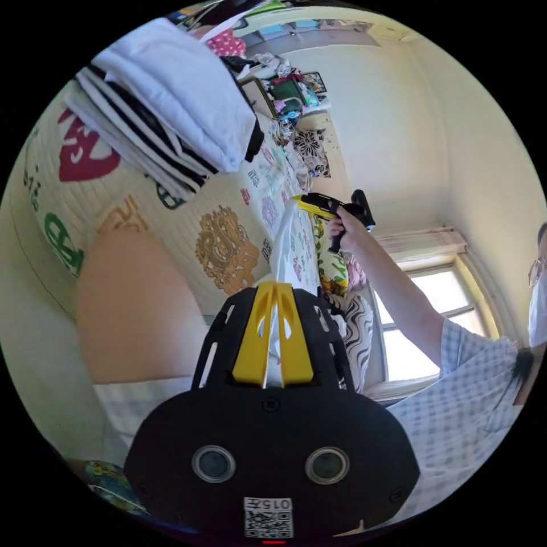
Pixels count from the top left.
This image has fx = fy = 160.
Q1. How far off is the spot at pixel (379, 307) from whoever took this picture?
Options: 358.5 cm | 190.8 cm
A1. 190.8 cm

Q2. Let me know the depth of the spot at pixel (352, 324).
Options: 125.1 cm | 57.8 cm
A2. 125.1 cm

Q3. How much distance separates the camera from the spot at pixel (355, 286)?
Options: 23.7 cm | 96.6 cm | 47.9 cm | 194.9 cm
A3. 194.9 cm

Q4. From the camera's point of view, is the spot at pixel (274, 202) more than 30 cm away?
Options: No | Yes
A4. Yes

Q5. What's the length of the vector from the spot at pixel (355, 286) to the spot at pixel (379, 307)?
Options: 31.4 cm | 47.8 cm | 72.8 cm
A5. 47.8 cm

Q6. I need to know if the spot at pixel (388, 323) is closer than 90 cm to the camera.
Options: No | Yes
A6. No

